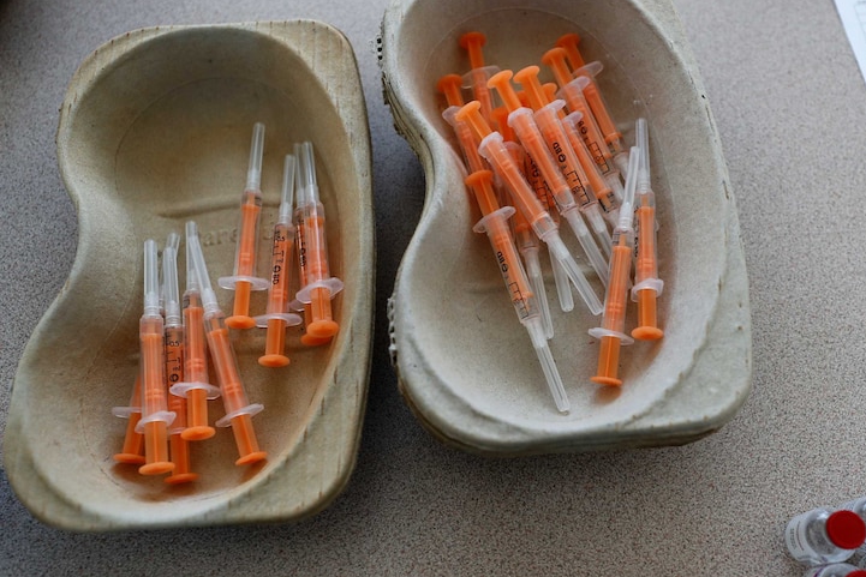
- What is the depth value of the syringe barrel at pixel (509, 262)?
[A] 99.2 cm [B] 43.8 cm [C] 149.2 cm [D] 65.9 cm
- B
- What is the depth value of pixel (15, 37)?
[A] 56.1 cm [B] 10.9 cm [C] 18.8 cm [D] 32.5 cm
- A
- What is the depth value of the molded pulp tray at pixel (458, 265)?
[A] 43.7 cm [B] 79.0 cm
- A
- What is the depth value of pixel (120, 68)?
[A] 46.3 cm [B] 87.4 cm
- A
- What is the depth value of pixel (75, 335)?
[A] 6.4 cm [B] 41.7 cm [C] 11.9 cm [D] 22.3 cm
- B
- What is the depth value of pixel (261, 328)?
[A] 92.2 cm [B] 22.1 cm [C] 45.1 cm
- C
